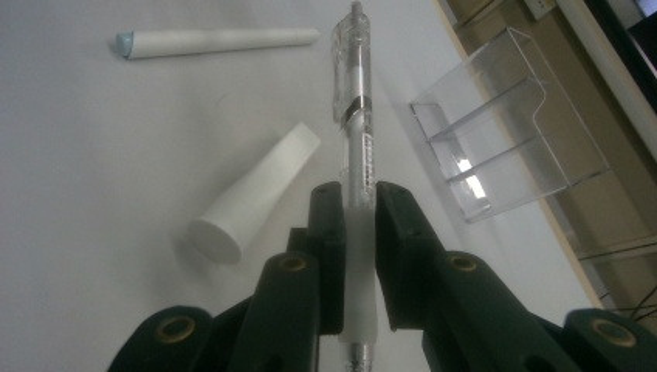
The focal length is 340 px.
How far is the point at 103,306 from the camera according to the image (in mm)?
124

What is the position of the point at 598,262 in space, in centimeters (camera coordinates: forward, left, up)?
(142.3, -115.4, -32.7)

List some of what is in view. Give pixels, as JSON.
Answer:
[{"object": "clear pen", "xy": [355, 117]}]

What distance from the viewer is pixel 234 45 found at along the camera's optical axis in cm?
20.9

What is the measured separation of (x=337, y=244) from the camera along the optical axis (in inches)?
2.80

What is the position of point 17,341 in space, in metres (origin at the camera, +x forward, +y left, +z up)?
(0.108, 0.100, -0.050)

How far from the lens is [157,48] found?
0.567 feet

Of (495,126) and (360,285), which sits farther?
(495,126)

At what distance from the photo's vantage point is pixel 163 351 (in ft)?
0.164

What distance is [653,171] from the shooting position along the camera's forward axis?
1254 millimetres

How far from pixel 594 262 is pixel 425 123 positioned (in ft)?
5.212

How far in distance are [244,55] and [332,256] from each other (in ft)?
0.614

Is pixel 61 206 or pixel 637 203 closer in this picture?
pixel 61 206

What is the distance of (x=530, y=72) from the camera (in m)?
0.242

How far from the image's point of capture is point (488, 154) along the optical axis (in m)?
0.275

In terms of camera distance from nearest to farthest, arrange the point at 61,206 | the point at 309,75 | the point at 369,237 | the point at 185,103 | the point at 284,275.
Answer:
the point at 284,275 → the point at 369,237 → the point at 61,206 → the point at 185,103 → the point at 309,75

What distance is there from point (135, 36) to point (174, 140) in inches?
2.11

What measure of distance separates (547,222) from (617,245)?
1.341 meters
